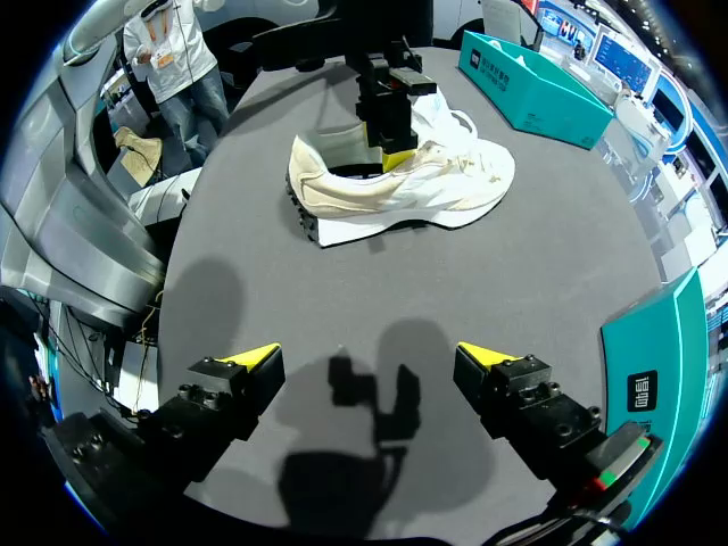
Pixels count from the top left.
The z-distance from the camera to pixel column 419, row 391 is 20.5 centimeters.
Depth-wise, pixel column 489, row 89 exceeds pixel column 452, row 317 by 18.2 centimeters.
Of pixel column 295, row 278 and pixel column 511, row 385, the one sitting further away is pixel column 295, row 278.
